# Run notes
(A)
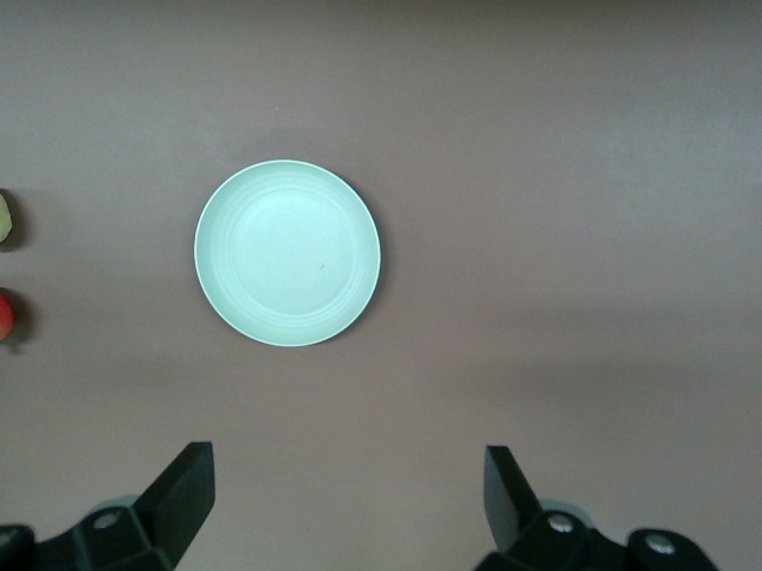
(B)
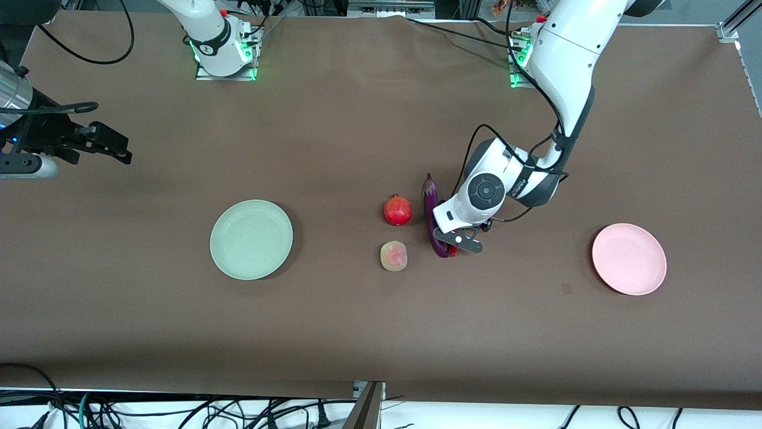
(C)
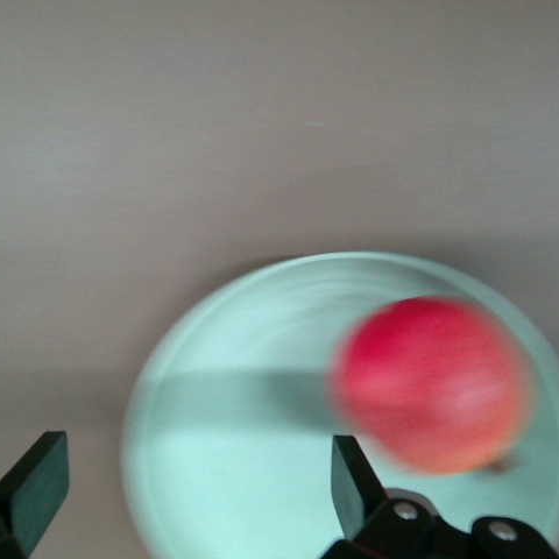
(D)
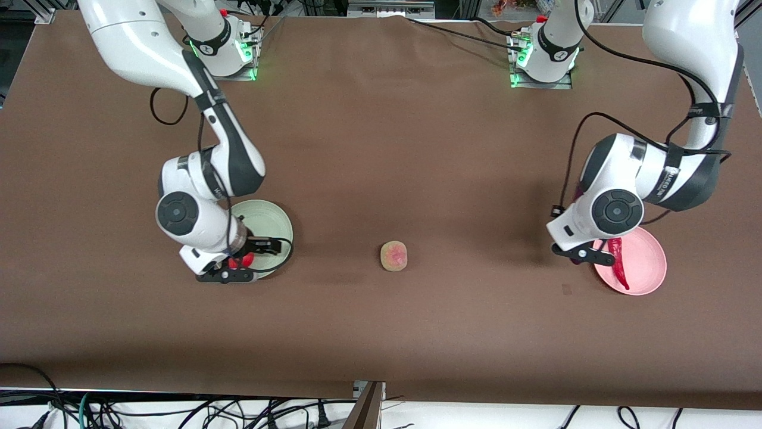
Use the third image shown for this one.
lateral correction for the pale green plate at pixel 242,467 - 1.7 cm to the right
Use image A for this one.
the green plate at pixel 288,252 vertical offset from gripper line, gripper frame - 5.5 cm up
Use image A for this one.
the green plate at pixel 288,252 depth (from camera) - 57.3 cm
